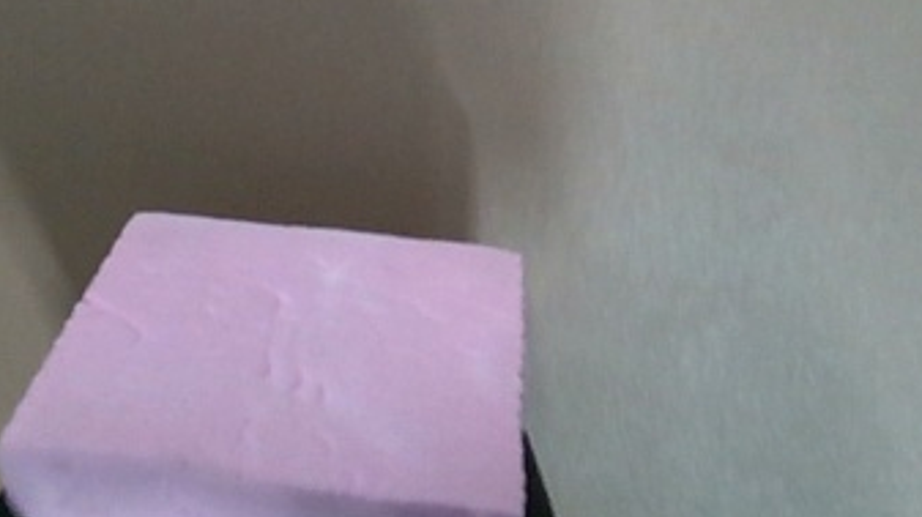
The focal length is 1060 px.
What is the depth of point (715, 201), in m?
0.186
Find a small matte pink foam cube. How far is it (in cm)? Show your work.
Location: (264, 441)
Edge pixels: (6, 485), (521, 485)
Size in pixels = 521 - 6 = 515 px
True size ≈ 5.8 cm
Distance = focal length * true size / size in pixels = 1060 * 5.8 / 515 = 11.9 cm
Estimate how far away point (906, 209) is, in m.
0.183
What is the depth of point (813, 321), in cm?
19.0
